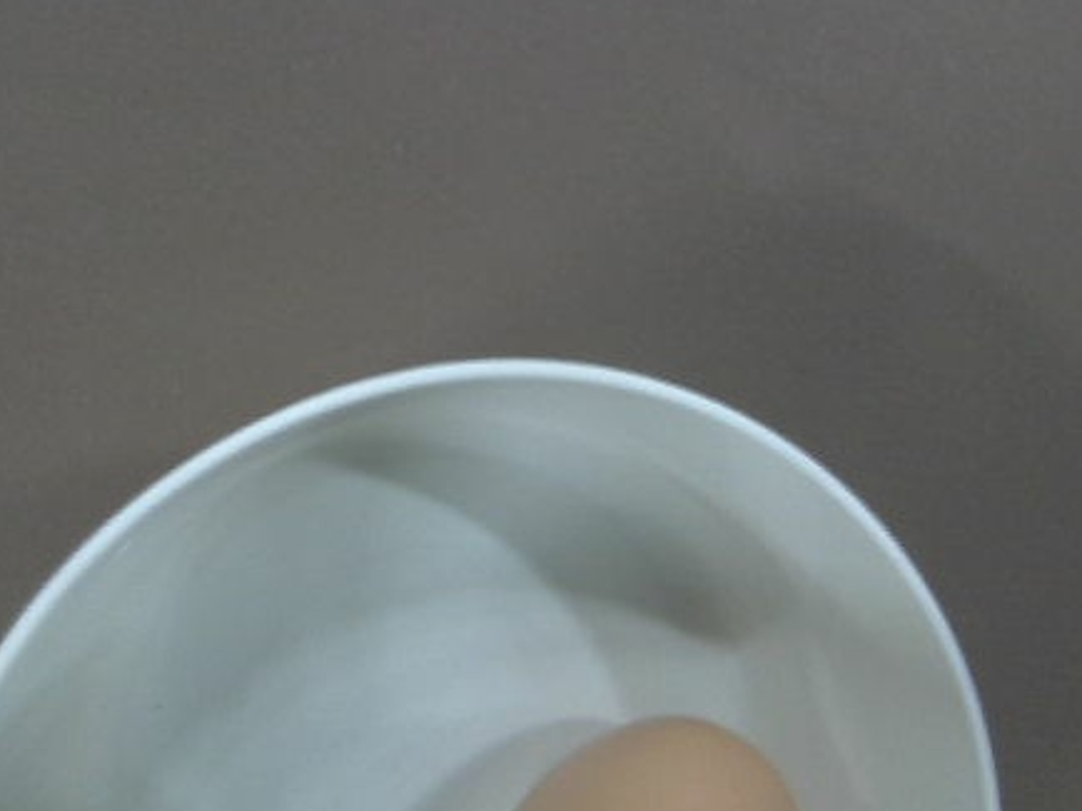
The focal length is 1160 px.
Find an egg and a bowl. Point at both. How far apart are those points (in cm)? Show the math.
Egg: at (654, 799), depth: about 14.6 cm
Bowl: at (469, 380), depth: about 13.9 cm
Gap across the image: about 5.8 cm
Depth gap = 14.6 - 13.9 = 0.7 cm
Straight-line distance = sqrt(gap across the image^2 + depth gap^2) = sqrt(5.8^2 + 0.7^2) = 5.8 cm
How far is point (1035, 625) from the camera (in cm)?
18.5
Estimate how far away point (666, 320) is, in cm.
17.4
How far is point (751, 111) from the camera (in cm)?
17.6
